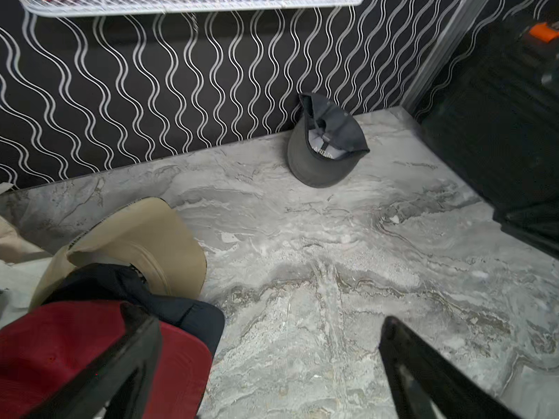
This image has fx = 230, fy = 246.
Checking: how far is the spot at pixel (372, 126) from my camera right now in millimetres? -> 673 mm
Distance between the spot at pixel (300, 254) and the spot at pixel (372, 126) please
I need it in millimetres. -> 440 mm
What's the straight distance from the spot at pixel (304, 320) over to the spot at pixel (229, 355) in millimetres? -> 125 mm
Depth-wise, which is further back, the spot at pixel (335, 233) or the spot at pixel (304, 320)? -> the spot at pixel (335, 233)
